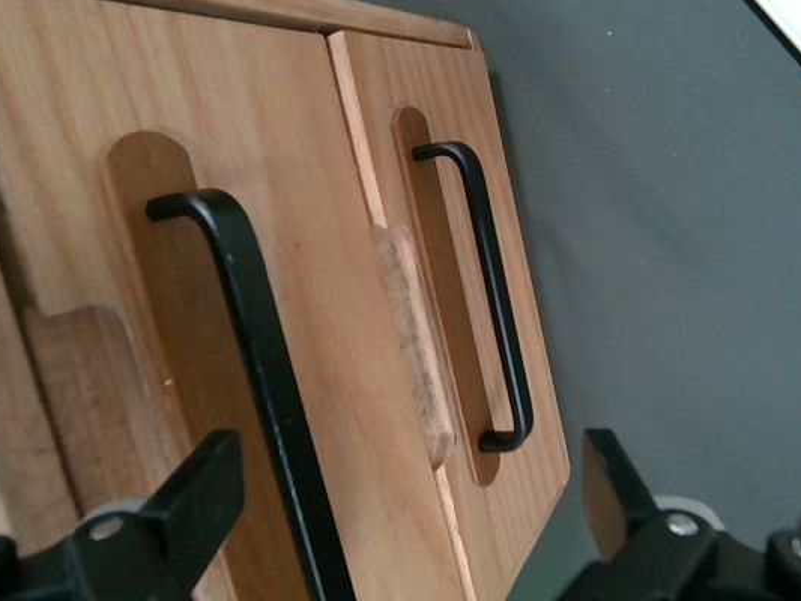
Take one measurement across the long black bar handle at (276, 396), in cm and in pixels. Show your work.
Real span ~ 11.8 cm
Edges: (188, 194), (341, 545)
Span in pixels = sqrt((341 - 188)**2 + (545 - 194)**2) = 383 px
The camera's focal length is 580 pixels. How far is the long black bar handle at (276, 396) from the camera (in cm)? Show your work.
Distance = focal length * real span / span in pixels = 580 * 11.8 / 383 = 17.9 cm
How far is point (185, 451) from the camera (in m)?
0.178
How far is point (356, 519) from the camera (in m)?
0.243
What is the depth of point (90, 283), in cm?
16.4
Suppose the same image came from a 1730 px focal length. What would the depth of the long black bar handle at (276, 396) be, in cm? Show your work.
Distance = focal length * real span / span in pixels = 1730 * 11.8 / 383 = 53.3 cm
